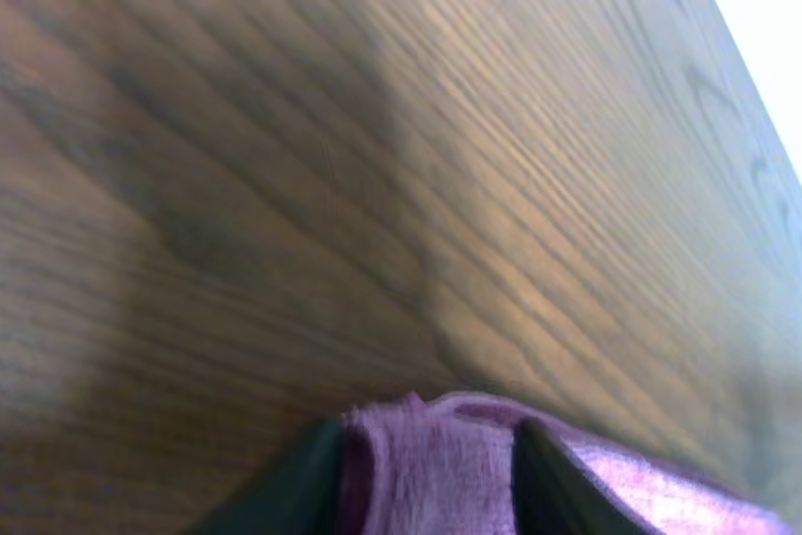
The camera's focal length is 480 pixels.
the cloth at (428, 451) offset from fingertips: 0.1 inches to the right, 1.1 inches down and 0.9 inches forward.
